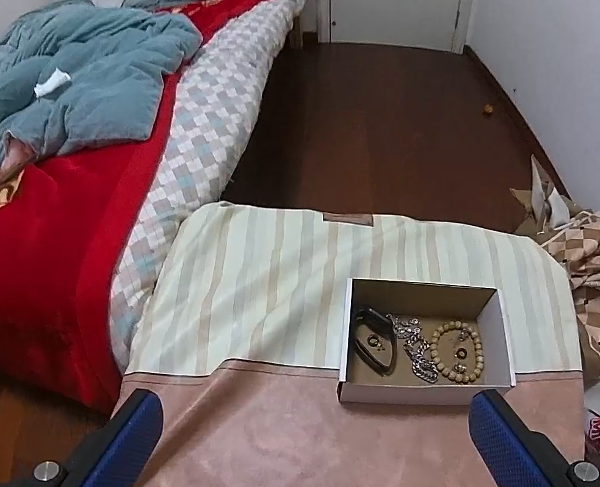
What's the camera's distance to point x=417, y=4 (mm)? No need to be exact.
1871
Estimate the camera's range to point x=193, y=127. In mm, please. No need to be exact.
695
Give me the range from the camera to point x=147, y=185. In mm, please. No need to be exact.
576
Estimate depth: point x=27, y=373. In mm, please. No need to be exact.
552
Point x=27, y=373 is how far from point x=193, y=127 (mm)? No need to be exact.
585
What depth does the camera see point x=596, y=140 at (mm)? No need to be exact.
914
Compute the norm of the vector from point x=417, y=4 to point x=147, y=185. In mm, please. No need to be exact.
2114
